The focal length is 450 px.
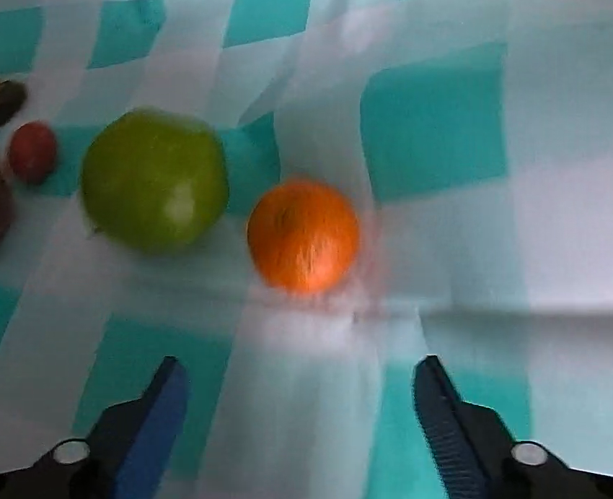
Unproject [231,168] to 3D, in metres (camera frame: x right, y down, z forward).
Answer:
(-0.034, -0.037, 0.199)

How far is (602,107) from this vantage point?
0.088m

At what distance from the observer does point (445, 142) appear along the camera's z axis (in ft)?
0.403

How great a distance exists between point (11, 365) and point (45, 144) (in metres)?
0.120

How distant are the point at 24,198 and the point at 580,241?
25.0 centimetres

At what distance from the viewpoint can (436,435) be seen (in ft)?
0.310

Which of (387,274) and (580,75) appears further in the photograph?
(387,274)

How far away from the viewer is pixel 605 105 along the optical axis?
0.286 ft

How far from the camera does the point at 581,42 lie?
9.8cm

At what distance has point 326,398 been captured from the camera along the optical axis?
146 mm

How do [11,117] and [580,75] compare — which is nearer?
[580,75]

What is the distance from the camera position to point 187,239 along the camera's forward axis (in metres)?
0.167

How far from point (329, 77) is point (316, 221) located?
0.066 metres

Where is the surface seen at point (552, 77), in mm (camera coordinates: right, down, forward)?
(67, -47, 101)

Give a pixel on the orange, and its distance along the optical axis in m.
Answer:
[303,234], 0.149 m

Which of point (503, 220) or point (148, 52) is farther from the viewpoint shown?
point (148, 52)

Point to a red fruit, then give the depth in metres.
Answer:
[32,149], 0.203 metres

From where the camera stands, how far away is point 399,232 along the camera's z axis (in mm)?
140

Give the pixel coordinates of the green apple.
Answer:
(153, 190)

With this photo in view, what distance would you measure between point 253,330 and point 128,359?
0.051 m
